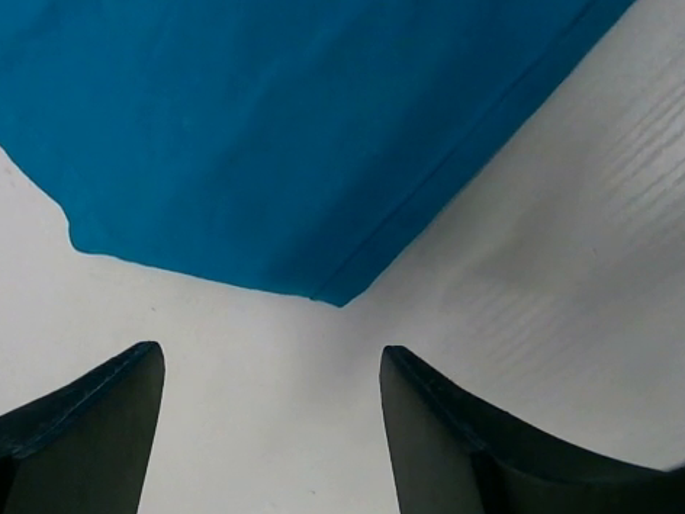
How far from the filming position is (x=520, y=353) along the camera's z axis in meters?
0.18

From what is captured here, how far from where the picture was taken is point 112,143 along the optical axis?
0.20 meters

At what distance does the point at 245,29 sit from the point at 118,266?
109mm

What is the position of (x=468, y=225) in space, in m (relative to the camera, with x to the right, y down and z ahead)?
(0.035, -0.009, 0.167)

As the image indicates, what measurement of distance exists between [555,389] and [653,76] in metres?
0.09

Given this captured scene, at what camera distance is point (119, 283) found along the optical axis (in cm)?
22.6

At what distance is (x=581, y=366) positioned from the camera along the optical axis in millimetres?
171

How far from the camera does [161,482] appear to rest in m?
0.27

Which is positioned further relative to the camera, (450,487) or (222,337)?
(222,337)

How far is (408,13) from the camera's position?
150 millimetres

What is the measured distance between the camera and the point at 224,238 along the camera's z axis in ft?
0.64

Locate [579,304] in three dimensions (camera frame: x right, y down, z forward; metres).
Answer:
(0.066, 0.013, 0.164)

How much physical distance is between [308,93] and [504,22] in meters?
0.06

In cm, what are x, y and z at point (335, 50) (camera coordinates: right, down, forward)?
(-0.2, -5.7, 15.9)

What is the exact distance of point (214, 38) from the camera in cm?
17.0

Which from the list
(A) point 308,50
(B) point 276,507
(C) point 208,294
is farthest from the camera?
(B) point 276,507

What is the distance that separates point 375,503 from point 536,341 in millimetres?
98

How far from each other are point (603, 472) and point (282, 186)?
13.2 cm

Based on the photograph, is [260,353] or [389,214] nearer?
[389,214]

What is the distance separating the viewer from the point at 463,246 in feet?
0.56

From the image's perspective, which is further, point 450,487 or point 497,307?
point 497,307

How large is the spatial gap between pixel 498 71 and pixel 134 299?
16.0 centimetres

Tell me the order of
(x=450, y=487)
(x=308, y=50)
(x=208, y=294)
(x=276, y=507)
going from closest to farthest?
(x=450, y=487) → (x=308, y=50) → (x=208, y=294) → (x=276, y=507)
